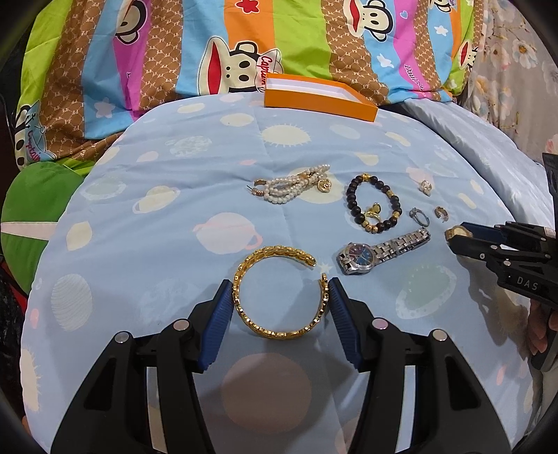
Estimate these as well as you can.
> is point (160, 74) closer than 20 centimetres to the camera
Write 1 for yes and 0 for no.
0
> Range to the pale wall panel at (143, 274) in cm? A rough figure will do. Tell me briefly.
I can't answer that: there isn't a pale wall panel in the photo.
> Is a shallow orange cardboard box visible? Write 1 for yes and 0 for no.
1
